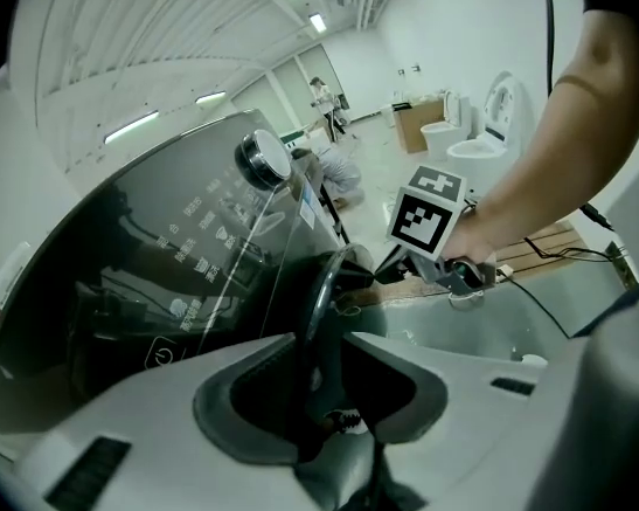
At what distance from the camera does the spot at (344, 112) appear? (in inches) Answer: 160.4 inches
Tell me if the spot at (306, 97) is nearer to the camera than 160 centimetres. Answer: No
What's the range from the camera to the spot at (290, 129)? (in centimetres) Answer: 471.1 centimetres
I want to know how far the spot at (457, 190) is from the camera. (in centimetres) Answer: 15.7 centimetres
